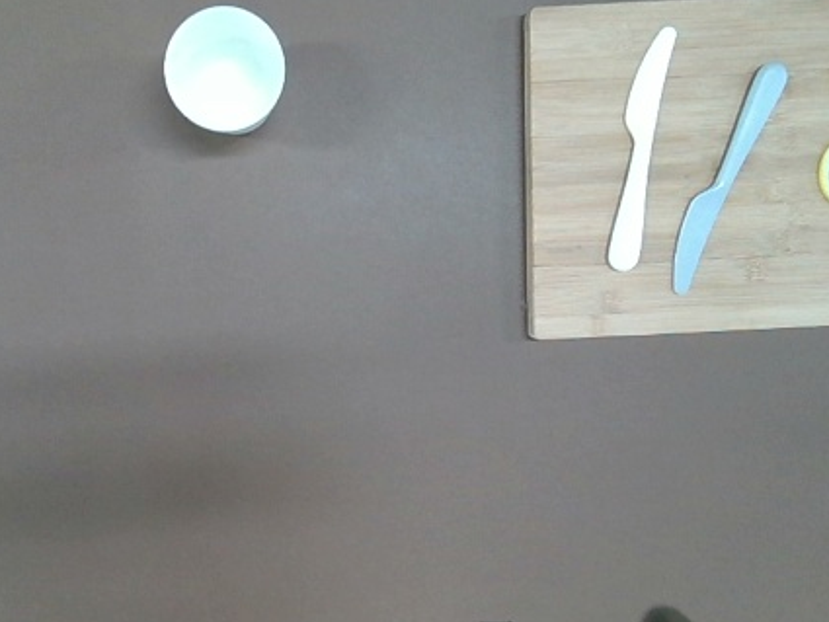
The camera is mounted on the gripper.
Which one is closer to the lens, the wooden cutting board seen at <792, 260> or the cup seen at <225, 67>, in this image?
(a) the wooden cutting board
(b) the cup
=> (b)
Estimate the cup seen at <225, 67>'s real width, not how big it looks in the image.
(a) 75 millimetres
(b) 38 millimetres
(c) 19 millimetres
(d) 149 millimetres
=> (a)
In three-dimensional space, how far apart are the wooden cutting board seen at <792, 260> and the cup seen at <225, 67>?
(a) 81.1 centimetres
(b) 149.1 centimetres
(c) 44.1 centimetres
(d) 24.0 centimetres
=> (c)
